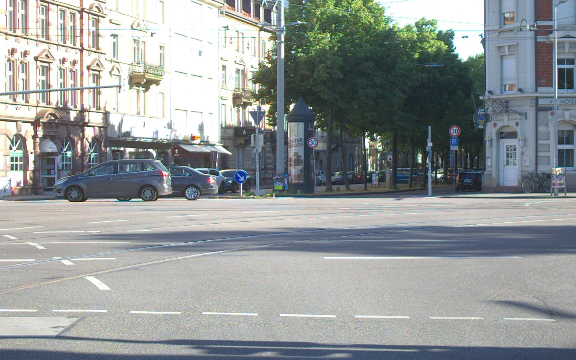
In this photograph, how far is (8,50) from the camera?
63.3 m

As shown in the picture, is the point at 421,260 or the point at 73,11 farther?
the point at 73,11

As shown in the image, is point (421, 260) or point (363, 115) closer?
point (421, 260)

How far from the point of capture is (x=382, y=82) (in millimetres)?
68794

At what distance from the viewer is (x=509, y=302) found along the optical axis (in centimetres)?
1219

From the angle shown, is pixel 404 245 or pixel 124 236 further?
pixel 124 236

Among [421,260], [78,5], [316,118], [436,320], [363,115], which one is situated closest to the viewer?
[436,320]

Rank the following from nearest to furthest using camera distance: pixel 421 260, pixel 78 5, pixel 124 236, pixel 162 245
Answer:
pixel 421 260 < pixel 162 245 < pixel 124 236 < pixel 78 5

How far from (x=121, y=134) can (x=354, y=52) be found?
58.0ft

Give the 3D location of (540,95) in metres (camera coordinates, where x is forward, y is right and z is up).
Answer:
(57.46, 12.42, 4.15)

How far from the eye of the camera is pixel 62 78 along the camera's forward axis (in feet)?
228

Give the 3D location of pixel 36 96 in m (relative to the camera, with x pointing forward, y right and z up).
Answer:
(67.00, -14.46, 4.80)

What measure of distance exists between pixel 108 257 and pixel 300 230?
6906 millimetres

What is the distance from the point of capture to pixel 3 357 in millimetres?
8377

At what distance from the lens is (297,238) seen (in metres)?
20.6

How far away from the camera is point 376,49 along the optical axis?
67733mm

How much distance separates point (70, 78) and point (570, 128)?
99.3ft

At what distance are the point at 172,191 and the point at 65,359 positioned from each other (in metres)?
35.9

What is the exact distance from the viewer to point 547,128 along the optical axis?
57.6m

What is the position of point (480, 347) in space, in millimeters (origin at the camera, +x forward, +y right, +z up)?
(9386, 1550, -1336)

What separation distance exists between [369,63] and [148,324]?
6040cm

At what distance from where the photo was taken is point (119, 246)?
61.9 ft

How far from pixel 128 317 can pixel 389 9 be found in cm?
6063
